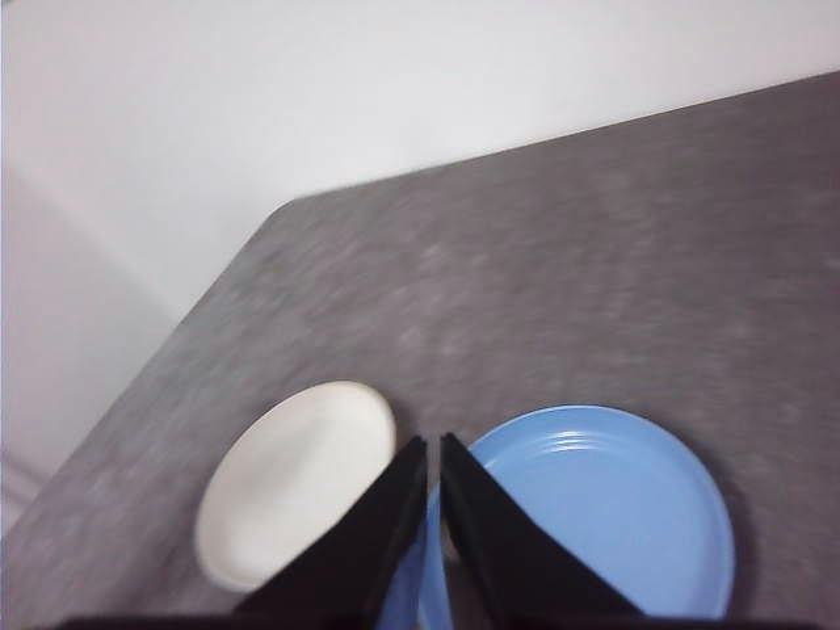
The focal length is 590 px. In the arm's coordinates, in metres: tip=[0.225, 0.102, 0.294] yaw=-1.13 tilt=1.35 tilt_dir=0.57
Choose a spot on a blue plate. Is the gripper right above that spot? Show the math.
Blue plate: pixel (604, 513)
Where the gripper would land: below the image
Gap right in the image ≈ -0.017 m
Gap up in the image ≈ 0.156 m
Image right, in the arm's axes = (cos(yaw), sin(yaw)) = (cos(-1.13), sin(-1.13)) = (0.427, -0.904)
Image up, in the arm's axes = (-sin(yaw), cos(yaw)) = (0.904, 0.427)
Move = gap right × image right + gap up × image up = -0.017 × (0.427, -0.904) + 0.156 × (0.904, 0.427) = (0.134, 0.082) m
Goal = tip + move = (0.225, 0.102) + (0.134, 0.082) = (0.359, 0.184) m
Length of the move = √(0.134² + 0.082²) = 0.157 m
Lined up (within 0.02 m)? 0.157 ≥ 0.02, so no
